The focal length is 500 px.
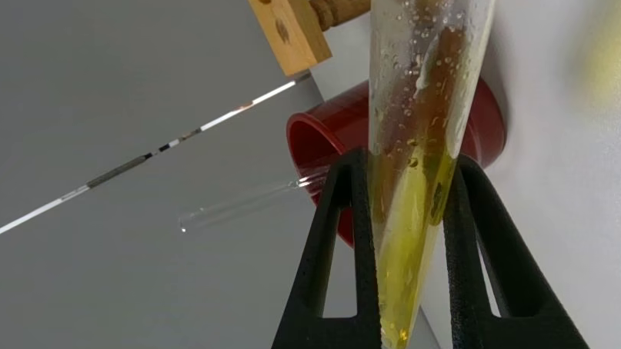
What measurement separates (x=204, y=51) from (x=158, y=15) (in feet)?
0.135

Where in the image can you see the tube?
[414, 101]

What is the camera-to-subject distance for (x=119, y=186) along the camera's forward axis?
39.2 centimetres

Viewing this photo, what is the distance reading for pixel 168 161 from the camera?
1.321ft

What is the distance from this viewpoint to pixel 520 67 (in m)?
0.222

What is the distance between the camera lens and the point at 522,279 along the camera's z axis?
0.087 metres

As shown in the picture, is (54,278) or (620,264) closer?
(620,264)

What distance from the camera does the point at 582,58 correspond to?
191 millimetres

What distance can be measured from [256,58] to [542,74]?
25.9 cm

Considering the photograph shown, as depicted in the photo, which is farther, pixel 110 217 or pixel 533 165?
pixel 110 217

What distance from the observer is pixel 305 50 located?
0.200 m

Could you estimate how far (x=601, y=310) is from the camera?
0.257 meters

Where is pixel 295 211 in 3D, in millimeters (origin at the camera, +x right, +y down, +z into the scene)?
(-12, 33, 442)

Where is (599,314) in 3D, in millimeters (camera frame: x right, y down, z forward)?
(162, 79, 261)

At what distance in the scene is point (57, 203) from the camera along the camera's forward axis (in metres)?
0.379

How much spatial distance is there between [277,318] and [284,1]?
317mm

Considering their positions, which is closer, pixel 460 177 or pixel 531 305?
pixel 531 305

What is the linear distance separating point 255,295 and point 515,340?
0.378 meters
